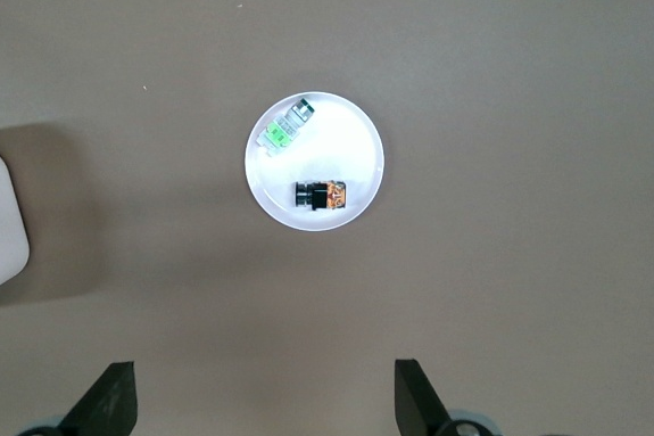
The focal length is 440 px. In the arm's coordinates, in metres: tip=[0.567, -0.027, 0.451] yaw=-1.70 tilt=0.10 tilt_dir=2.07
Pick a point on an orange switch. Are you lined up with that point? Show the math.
Orange switch: at (322, 196)
Spot straight below the gripper: (309, 196)
Offset right in the image ≈ 0.017 m
Offset up in the image ≈ 0.001 m
Image right, in the arm's axes = (cos(yaw), sin(yaw)) = (cos(-1.70), sin(-1.70)) = (-0.129, -0.992)
Image up, in the arm's axes = (-sin(yaw), cos(yaw)) = (0.992, -0.129)
Move = offset right × image right + offset up × image up = 0.017 × (-0.129, -0.992) + 0.001 × (0.992, -0.129) = (-0.001, -0.017) m
Target = tip + move = (0.567, -0.027) + (-0.001, -0.017) = (0.566, -0.044) m
Distance to move = √((-0.001)² + (-0.017)²) = 0.017 m
Lined up (within 0.02 m)? 0.017 < 0.02, so yes
